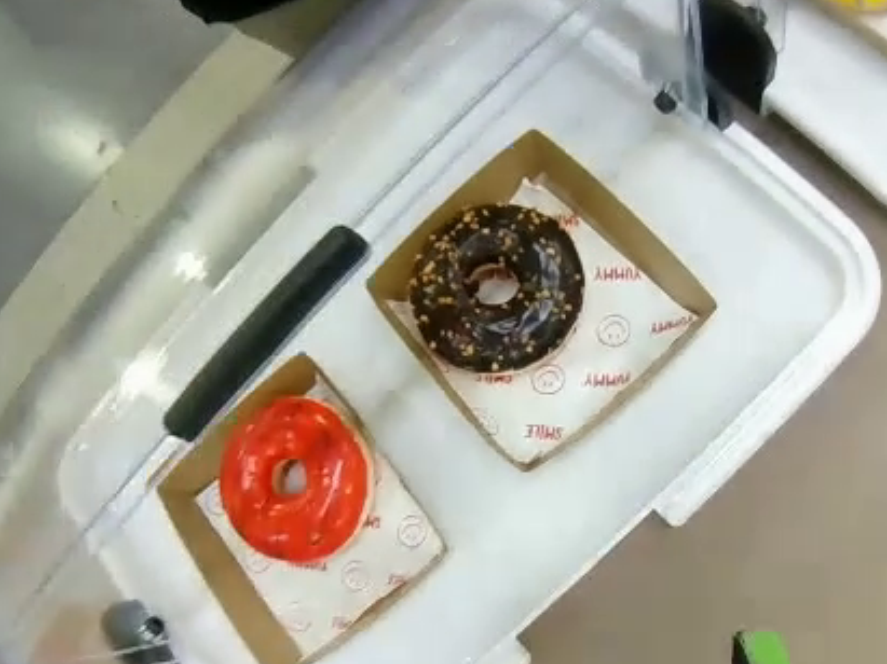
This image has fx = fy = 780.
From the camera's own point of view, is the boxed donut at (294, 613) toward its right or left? left
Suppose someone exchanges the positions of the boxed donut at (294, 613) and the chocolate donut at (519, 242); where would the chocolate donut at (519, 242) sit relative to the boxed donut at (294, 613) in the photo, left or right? left
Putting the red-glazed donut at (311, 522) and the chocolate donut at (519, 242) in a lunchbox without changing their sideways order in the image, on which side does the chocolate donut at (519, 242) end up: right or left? right
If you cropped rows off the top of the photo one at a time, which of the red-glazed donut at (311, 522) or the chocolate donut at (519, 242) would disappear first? the chocolate donut
